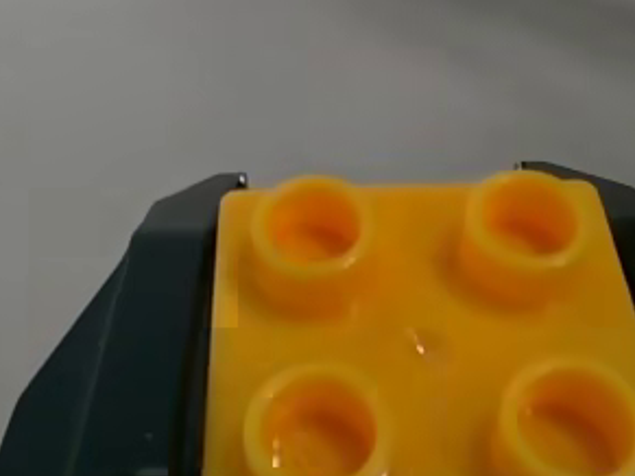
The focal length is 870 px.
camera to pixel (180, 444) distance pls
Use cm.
~6.2 cm
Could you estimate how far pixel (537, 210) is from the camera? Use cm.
~7.0 cm
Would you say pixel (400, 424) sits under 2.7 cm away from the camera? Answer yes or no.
no
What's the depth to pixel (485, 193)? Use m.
~0.069 m
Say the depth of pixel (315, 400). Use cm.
~6.2 cm
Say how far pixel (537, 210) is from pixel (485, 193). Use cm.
~0.5 cm
